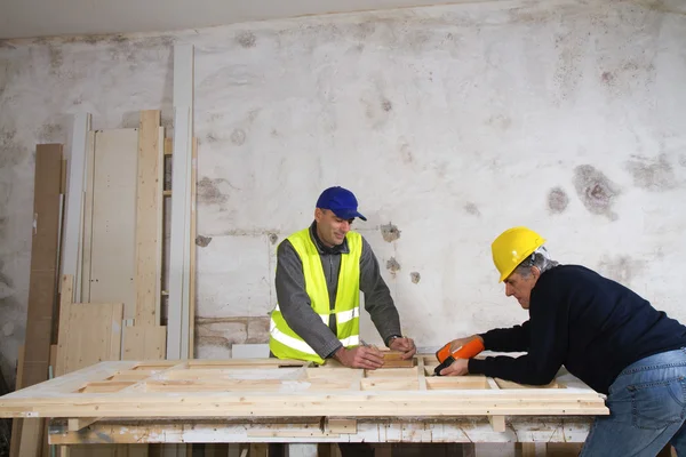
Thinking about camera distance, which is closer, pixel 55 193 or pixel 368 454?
pixel 368 454

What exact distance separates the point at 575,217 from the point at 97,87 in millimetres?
3692

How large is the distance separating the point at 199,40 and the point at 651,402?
3.82m

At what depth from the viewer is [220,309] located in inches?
166

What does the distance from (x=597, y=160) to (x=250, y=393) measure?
3.05 metres

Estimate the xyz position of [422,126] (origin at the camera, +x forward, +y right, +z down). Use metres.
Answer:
(4.20, 0.57, -0.74)

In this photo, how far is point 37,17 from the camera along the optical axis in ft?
13.9

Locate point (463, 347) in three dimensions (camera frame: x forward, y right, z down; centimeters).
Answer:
(268, 56, 55)

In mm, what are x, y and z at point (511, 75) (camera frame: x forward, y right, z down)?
(4172, 1210, -1096)

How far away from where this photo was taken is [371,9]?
4281 mm

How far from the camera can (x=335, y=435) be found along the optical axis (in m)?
2.24

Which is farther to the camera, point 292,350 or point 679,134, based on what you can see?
point 679,134

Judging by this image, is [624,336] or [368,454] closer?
[624,336]

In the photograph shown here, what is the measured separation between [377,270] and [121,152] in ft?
7.35

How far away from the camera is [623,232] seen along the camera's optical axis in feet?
13.2

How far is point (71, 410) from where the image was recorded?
2131 millimetres

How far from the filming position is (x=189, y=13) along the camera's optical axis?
165 inches

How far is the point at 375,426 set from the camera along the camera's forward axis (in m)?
2.24

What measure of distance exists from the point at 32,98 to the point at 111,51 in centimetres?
73

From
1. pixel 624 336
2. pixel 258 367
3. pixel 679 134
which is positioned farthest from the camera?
pixel 679 134

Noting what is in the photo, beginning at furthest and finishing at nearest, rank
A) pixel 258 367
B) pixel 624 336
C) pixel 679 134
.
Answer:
pixel 679 134, pixel 258 367, pixel 624 336

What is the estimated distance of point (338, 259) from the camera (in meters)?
3.13

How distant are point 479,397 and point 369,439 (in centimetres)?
46
